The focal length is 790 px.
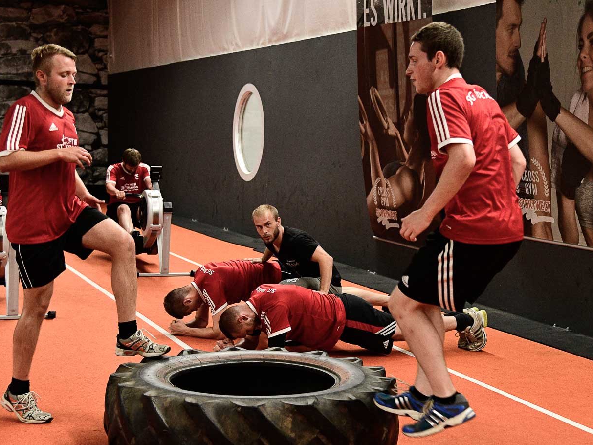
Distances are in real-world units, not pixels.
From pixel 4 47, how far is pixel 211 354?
1408cm

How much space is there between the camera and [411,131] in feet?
23.0

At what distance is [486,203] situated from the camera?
282cm

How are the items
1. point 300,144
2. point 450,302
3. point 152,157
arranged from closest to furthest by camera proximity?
point 450,302 → point 300,144 → point 152,157

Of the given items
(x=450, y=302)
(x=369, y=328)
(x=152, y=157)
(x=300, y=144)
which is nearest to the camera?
(x=450, y=302)

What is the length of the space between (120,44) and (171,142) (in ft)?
11.2

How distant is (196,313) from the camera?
5556 millimetres

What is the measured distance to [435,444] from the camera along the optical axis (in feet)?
11.3

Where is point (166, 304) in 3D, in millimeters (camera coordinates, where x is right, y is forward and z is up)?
(-858, 5215, -546)

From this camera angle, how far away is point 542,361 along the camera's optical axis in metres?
4.97

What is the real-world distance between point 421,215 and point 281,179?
751cm

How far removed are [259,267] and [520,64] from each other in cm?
240

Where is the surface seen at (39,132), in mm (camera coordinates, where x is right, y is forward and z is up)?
(-1134, 3454, 396)

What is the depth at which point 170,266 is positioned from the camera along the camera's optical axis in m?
8.38

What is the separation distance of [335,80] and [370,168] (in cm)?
149

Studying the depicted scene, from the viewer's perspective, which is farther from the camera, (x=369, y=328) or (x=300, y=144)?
(x=300, y=144)

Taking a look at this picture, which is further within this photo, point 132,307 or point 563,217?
point 563,217

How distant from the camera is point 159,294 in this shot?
6876 millimetres

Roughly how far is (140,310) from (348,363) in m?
3.13

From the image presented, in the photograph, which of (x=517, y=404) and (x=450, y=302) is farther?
(x=517, y=404)

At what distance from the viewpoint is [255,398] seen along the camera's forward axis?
284 cm

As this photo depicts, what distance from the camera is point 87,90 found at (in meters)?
16.6

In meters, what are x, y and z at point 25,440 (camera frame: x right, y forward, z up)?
(-1.18, 3.41, -0.95)
